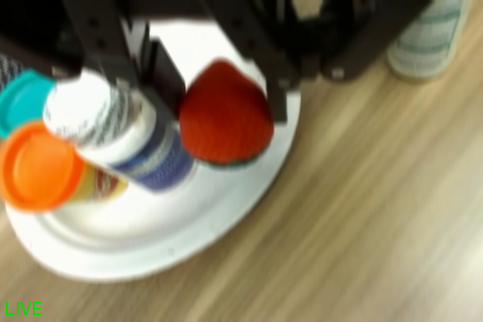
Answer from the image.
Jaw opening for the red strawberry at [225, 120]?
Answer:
1.7 inches
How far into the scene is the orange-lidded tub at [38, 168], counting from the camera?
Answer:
7.7 inches
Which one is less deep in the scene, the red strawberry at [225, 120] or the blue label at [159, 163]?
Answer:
The red strawberry
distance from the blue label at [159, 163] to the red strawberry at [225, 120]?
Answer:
2.9 inches
